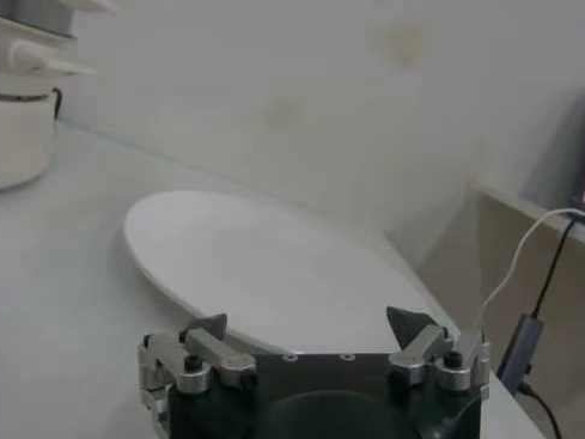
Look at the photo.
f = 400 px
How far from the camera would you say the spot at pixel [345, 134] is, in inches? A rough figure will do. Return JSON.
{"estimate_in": 28}

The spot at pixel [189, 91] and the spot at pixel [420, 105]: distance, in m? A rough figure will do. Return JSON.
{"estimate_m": 0.40}

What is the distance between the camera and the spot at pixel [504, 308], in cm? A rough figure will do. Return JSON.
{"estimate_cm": 78}

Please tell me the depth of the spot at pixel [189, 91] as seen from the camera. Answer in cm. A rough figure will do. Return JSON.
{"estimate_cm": 66}

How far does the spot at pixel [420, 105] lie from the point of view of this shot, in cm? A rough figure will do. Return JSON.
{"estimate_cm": 70}

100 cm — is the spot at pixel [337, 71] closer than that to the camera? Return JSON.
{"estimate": true}

